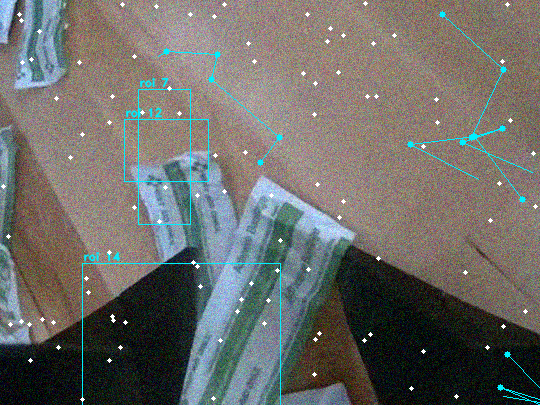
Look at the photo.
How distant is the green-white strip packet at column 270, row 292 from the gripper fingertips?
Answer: ~0.5 inches
